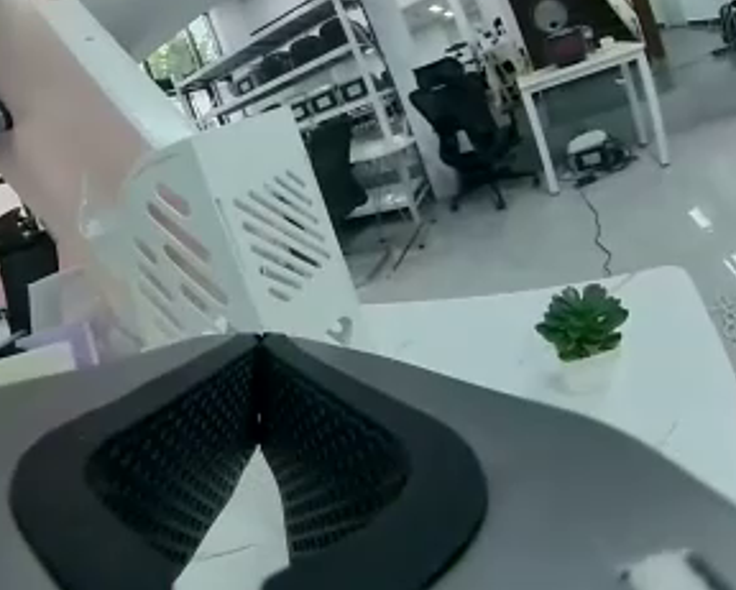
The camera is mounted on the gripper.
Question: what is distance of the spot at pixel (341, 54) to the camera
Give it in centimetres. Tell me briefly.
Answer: Relative to the camera, the spot at pixel (341, 54) sits at a depth of 250.1 cm.

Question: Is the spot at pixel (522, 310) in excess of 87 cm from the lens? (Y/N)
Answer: N

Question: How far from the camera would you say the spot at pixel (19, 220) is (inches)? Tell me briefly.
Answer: In this image, the depth of the spot at pixel (19, 220) is roughly 42.8 in.

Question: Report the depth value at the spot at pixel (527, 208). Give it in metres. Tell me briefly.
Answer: The spot at pixel (527, 208) lies at roughly 2.538 m from the camera.

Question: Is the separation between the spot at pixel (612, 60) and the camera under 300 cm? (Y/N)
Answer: Y

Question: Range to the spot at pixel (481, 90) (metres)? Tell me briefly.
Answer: Seen from the camera, the spot at pixel (481, 90) lies at a depth of 2.294 m.

